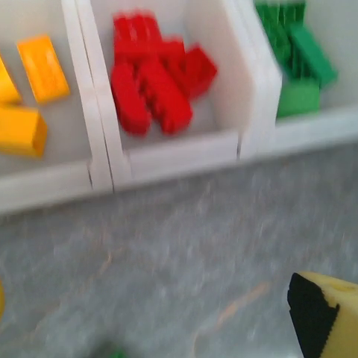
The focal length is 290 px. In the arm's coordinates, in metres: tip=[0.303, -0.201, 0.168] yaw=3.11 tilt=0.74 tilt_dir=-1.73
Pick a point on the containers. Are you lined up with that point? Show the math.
Containers: pixel (27, 195)
Where the gripper would land if it went straight down: (123, 274)
Offset right in the image: about -0.073 m
Offset up in the image: about 0.059 m
Image right, in the arm's axes = (cos(yaw), sin(yaw)) = (cos(3.11), sin(3.11)) = (-1.000, 0.032)
Image up, in the arm's axes = (-sin(yaw), cos(yaw)) = (-0.032, -1.000)
Move = offset right * image right + offset up * image up = -0.073 * (-1.000, 0.032) + 0.059 * (-0.032, -1.000) = (0.071, -0.061) m
New position = tip + move = (0.303, -0.201) + (0.071, -0.061) = (0.374, -0.262) m
Distance to move = sqrt(0.071^2 + (-0.061)^2) = 0.094 m
Lined up (within 0.02 m)? 0.094 >= 0.02, so no
